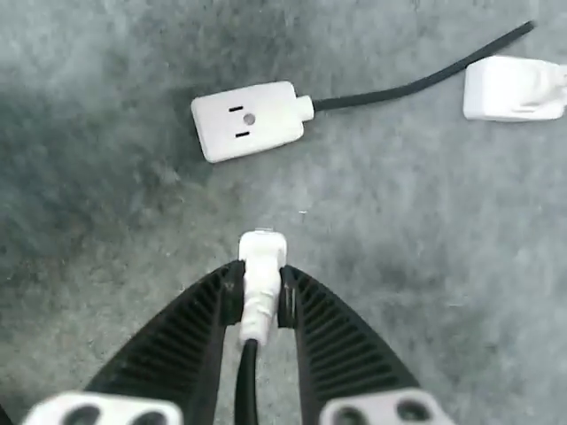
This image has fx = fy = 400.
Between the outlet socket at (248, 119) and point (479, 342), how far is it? 18.2cm.
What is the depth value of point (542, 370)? 24.2cm.
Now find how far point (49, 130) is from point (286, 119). 11.4cm.
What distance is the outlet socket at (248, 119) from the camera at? 18.9cm.
